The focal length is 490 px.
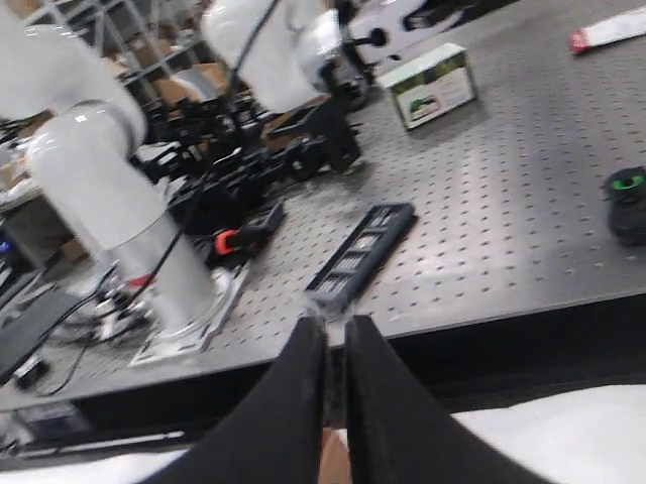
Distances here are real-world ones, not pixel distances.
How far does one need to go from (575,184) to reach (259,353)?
41.4 centimetres

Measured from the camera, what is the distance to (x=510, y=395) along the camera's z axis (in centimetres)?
45.9

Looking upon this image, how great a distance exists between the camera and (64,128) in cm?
57.2

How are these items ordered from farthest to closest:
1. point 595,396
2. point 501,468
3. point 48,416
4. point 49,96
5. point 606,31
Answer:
point 606,31 → point 48,416 → point 49,96 → point 595,396 → point 501,468

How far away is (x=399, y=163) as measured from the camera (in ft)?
2.745

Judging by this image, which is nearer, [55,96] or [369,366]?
[369,366]

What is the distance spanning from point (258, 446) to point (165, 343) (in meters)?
0.659

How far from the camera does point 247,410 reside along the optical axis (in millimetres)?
76

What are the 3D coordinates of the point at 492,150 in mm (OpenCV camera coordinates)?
(241, -104, 726)

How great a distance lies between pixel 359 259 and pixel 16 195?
10.369 ft

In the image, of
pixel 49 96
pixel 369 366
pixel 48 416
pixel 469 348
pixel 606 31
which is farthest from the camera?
pixel 606 31

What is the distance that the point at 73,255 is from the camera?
11.335ft

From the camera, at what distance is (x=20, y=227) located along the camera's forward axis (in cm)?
336.8

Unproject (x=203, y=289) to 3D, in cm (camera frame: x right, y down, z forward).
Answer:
(-17.4, 9.6, 68.4)

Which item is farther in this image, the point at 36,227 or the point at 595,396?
the point at 36,227

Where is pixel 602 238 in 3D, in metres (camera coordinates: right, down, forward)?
(0.265, 0.017, 0.479)

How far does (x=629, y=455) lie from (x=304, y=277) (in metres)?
0.409

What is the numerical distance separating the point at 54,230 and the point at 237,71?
11.473 feet

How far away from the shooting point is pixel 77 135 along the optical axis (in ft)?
1.877

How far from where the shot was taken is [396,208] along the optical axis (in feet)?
2.193

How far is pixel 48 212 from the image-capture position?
3460 mm

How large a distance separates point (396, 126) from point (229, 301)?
0.505 m

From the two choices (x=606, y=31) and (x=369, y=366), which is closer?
(x=369, y=366)
